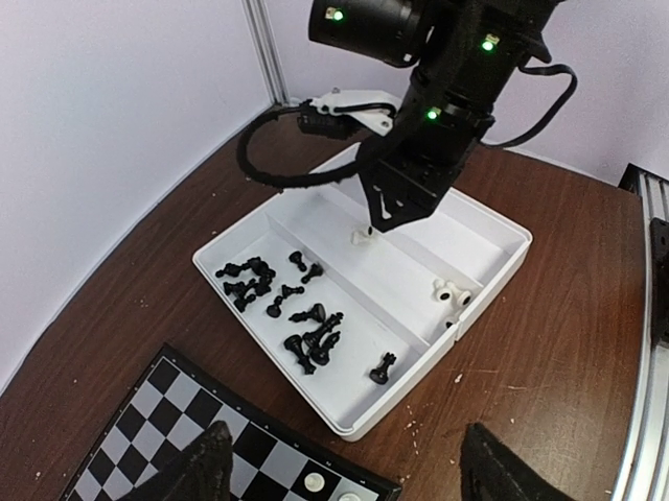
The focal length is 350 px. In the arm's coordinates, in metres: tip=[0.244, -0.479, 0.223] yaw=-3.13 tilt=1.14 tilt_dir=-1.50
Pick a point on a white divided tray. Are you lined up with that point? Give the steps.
White divided tray: pixel (377, 281)
Going straight down, the gripper lands at: (380, 486)
Error right in the picture ≈ 0.004 m
Error up in the picture ≈ 0.207 m
Picture right, in the arm's axes = (cos(yaw), sin(yaw)) = (cos(-3.13), sin(-3.13)) = (-1.000, -0.012)
Picture up, in the arm's axes = (-sin(yaw), cos(yaw)) = (0.012, -1.000)
Move = error right · picture right + error up · picture up = 0.004 · (-1.000, -0.012) + 0.207 · (0.012, -1.000) = (-0.002, -0.207) m
New position = tip + move = (0.244, -0.479) + (-0.002, -0.207) = (0.242, -0.686) m
Distance to move = √((-0.002)² + (-0.207)²) = 0.207 m
Lined up (within 0.02 m)? 0.207 ≥ 0.02, so no
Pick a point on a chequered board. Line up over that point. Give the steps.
Chequered board: pixel (175, 401)
Going straight down, the gripper lands at: (380, 486)
Error right in the picture ≈ -0.197 m
Error up in the picture ≈ 0.070 m
Picture right, in the arm's axes = (cos(yaw), sin(yaw)) = (cos(-3.13), sin(-3.13)) = (-1.000, -0.012)
Picture up, in the arm's axes = (-sin(yaw), cos(yaw)) = (0.012, -1.000)
Move = error right · picture right + error up · picture up = -0.197 · (-1.000, -0.012) + 0.070 · (0.012, -1.000) = (0.198, -0.068) m
New position = tip + move = (0.244, -0.479) + (0.198, -0.068) = (0.442, -0.547) m
Distance to move = √(0.198² + (-0.068)²) = 0.209 m
Already lined up (within 0.02 m)? 0.209 ≥ 0.02, so no
